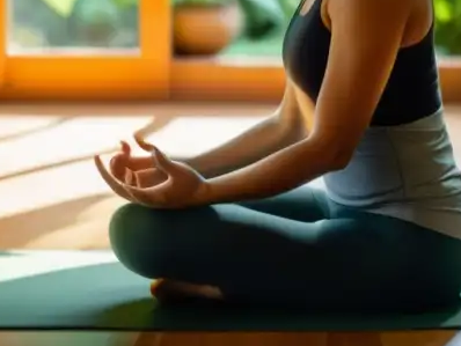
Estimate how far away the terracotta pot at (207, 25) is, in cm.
517.6
